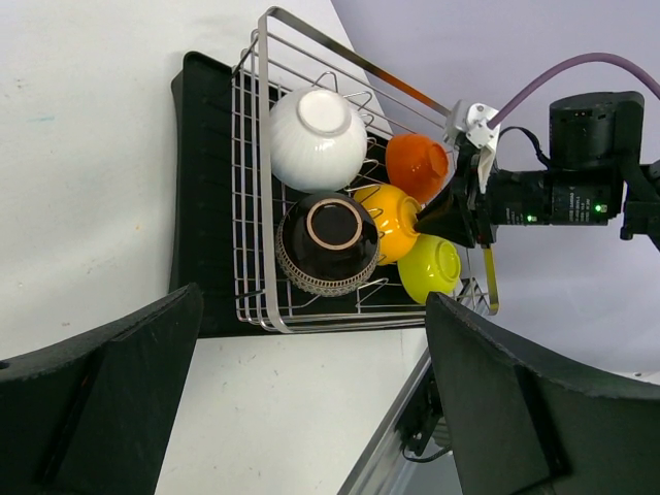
- Estimate the camera's range to pixel 216,386. Measure in m.
- ~0.419 meters
- What distance is pixel 174,451 from the camera at? Measure in m.
- ~0.379 meters
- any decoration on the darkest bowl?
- Yes, it has a light patterned band around its rim.
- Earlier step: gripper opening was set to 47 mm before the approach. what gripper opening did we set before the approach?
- 47 mm
- How far does the black tray near 201,186 sit from pixel 625,277? Measure in m.
- ~0.712 meters
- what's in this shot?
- A wire dish rack on a white table holding several upside-down bowls and cups, with a black robot arm reaching in from the right.
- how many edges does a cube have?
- A cube has 12 edges.
- Which is farther out, the black tray near 201,186 or pixel 625,277?
- pixel 625,277
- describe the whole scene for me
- A metal rack with a black tray under it sits on a white surface, loaded with a white bowl, a dark bowl and smaller orange, yellow and lime-green pieces. A black robot arm comes in from the right with its gripper at the yellow one. The dark fingers of the camera's own gripper show at the bottom corners.
